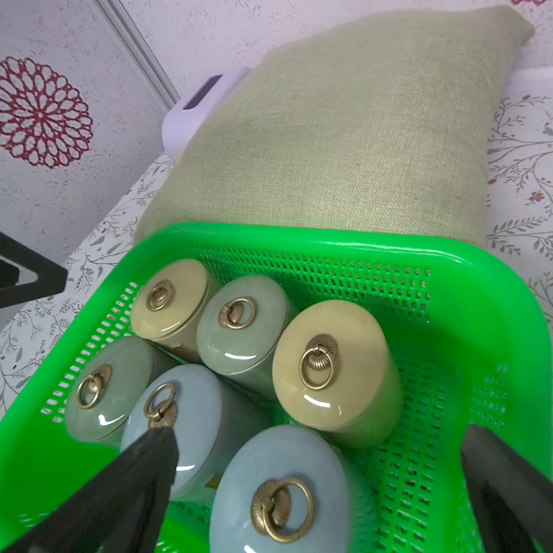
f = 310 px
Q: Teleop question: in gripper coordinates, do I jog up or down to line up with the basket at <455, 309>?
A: Down
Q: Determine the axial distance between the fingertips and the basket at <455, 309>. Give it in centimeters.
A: 13.1 cm
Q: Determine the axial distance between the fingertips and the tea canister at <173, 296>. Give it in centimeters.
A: 17.5 cm
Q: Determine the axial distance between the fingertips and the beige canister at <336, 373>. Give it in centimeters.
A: 7.7 cm
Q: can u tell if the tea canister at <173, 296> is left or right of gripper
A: Left
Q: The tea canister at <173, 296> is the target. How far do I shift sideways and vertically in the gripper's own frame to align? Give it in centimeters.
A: 13.3 cm to the left and 5.5 cm down
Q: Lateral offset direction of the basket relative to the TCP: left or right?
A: Right
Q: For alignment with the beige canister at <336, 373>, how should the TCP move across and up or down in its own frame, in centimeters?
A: 0.9 cm to the right and 4.5 cm down
